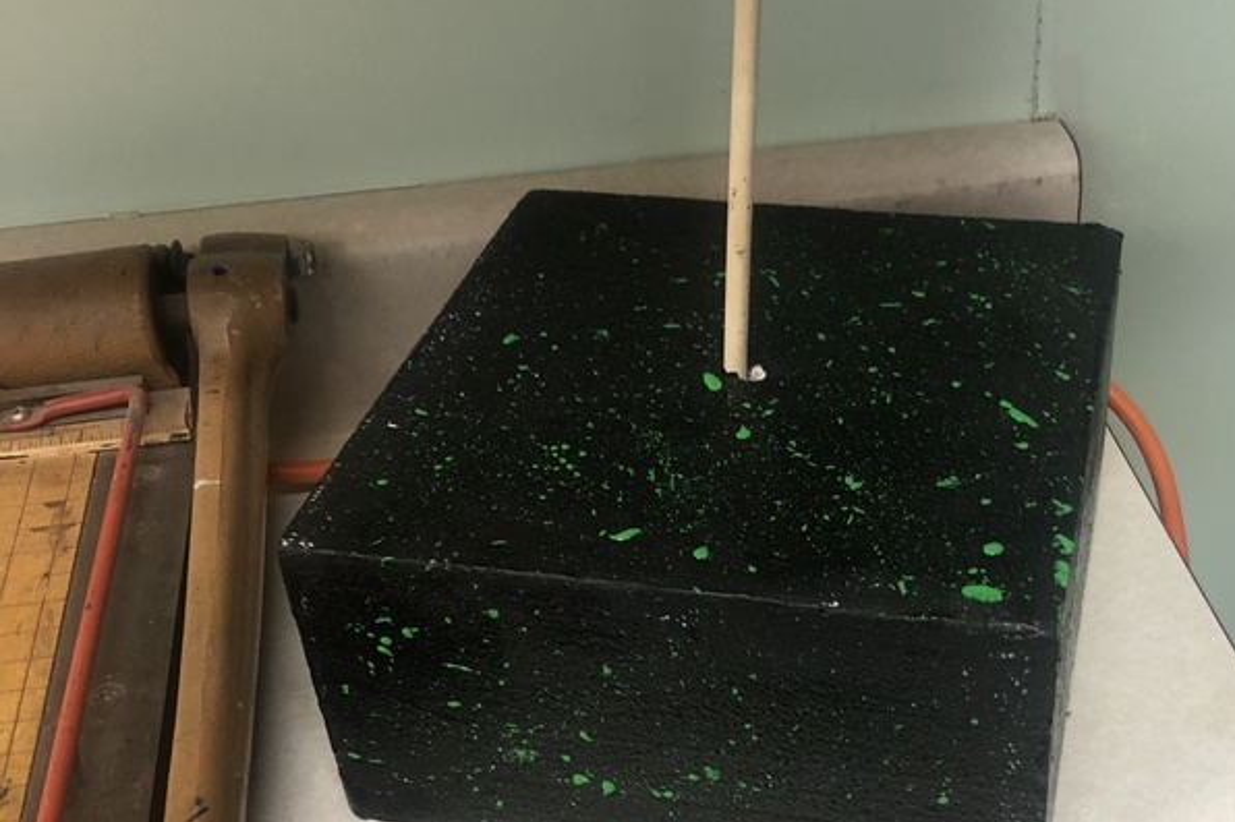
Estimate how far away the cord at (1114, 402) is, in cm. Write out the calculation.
Opposite edges: (272, 466), (1188, 537)
Real size ≈ 36.1 cm
Size in pixels = √((1188 − 272)² + (537 − 466)²) = 919 px
Focal length ≈ 1710 px
Depth = focal length × real size ÷ size in pixels = 1710 × 36.1 ÷ 919 = 67.2 cm
